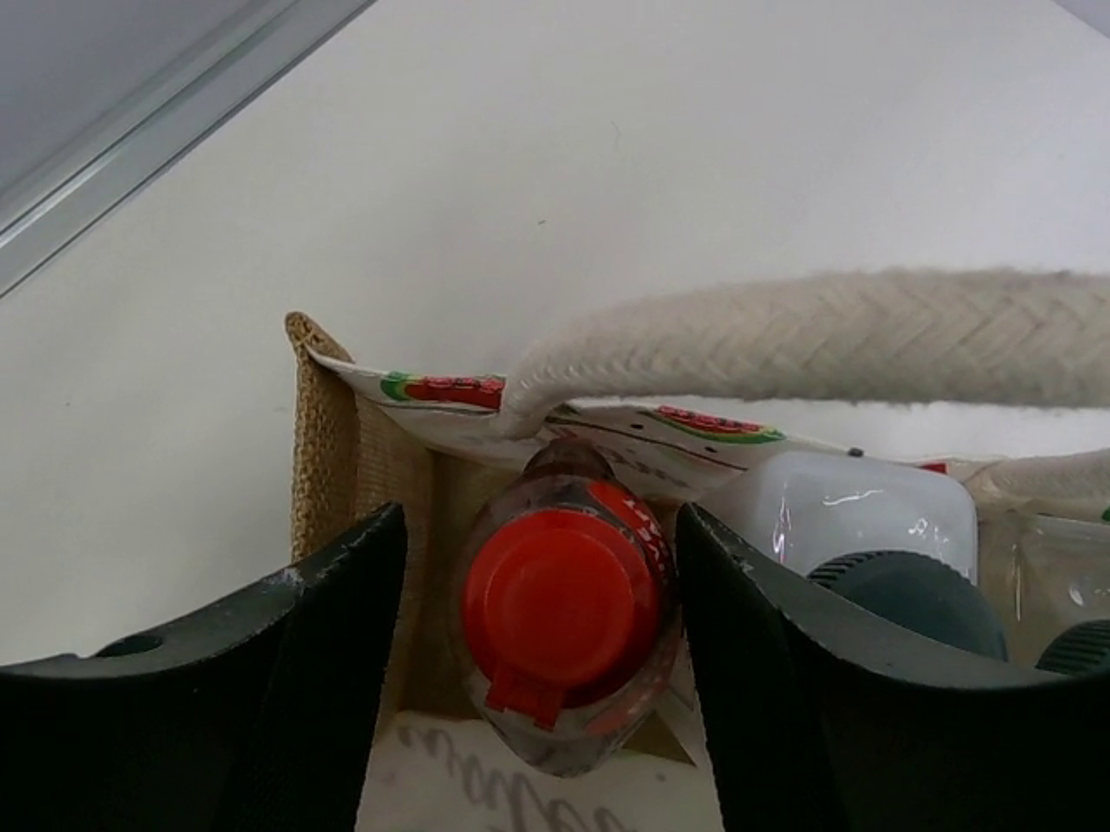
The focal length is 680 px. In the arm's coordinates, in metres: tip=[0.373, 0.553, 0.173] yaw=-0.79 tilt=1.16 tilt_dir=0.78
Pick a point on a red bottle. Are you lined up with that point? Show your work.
Red bottle: pixel (568, 633)
Where the gripper would land, going straight down: (540, 567)
Gap right in the image ≈ 0.005 m
Gap up in the image ≈ -0.025 m
Image right, in the arm's axes = (cos(yaw), sin(yaw)) = (cos(-0.79), sin(-0.79)) = (0.704, -0.710)
Image up, in the arm's axes = (-sin(yaw), cos(yaw)) = (0.710, 0.704)
Move = gap right × image right + gap up × image up = 0.005 × (0.704, -0.710) + (-0.025) × (0.710, 0.704) = (-0.014, -0.021) m
New position = tip + move = (0.373, 0.553) + (-0.014, -0.021) = (0.359, 0.532) m
Distance to move = √((-0.014)² + (-0.021)²) = 0.025 m
Lined up (within 0.02 m)? 0.025 ≥ 0.02, so no
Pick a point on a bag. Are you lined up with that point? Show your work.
Bag: pixel (372, 449)
Where the gripper would land, going straight down: (540, 567)
Gap right in the image ≈ -0.045 m
Gap up in the image ≈ 0.022 m
Image right, in the arm's axes = (cos(yaw), sin(yaw)) = (cos(-0.79), sin(-0.79)) = (0.704, -0.710)
Image up, in the arm's axes = (-sin(yaw), cos(yaw)) = (0.710, 0.704)
Move = gap right × image right + gap up × image up = -0.045 × (0.704, -0.710) + 0.022 × (0.710, 0.704) = (-0.016, 0.047) m
New position = tip + move = (0.373, 0.553) + (-0.016, 0.047) = (0.357, 0.600) m
Distance to move = √((-0.016)² + 0.047²) = 0.050 m
Lined up (within 0.02 m)? 0.050 ≥ 0.02, so no
